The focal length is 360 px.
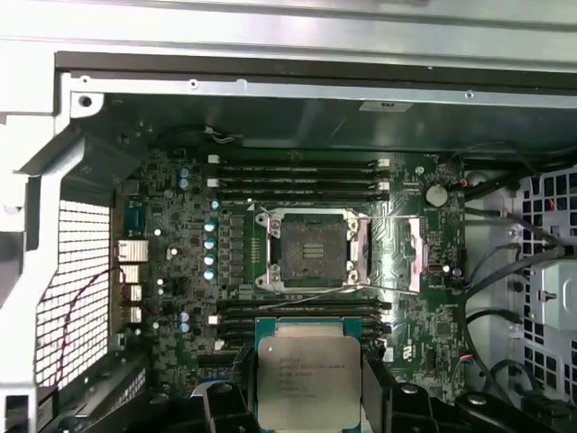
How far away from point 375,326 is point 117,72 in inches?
10.73

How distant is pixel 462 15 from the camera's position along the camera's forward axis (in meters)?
0.352

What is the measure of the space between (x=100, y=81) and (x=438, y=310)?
1.045 feet

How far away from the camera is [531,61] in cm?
35.3

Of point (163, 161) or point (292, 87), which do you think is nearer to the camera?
point (292, 87)

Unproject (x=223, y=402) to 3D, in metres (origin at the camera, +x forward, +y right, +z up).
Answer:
(0.103, -0.019, -0.052)

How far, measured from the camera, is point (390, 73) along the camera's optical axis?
17.6 cm

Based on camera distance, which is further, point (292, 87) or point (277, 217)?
point (277, 217)

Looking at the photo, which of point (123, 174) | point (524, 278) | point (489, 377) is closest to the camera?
point (123, 174)

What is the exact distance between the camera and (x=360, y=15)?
0.347 metres

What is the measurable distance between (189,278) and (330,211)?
13.9cm

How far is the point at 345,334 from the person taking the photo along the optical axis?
5.97 inches

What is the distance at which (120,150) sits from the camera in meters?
0.228

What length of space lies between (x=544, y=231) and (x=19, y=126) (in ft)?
1.288

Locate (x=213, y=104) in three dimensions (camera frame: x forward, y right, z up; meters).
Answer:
(0.187, -0.039, 0.062)

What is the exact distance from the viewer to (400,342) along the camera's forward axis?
0.327 metres

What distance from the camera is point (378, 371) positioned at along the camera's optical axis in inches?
5.15

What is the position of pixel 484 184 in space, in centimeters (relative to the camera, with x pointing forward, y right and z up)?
(34.6, 19.2, 3.6)

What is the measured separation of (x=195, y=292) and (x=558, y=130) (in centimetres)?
31.7

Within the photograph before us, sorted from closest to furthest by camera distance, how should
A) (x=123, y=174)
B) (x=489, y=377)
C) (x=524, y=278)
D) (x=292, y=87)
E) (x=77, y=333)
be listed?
(x=292, y=87) → (x=77, y=333) → (x=123, y=174) → (x=489, y=377) → (x=524, y=278)

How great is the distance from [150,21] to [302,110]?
0.707ft

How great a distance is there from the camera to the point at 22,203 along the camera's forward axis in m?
0.176

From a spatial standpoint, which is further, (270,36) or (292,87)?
(270,36)
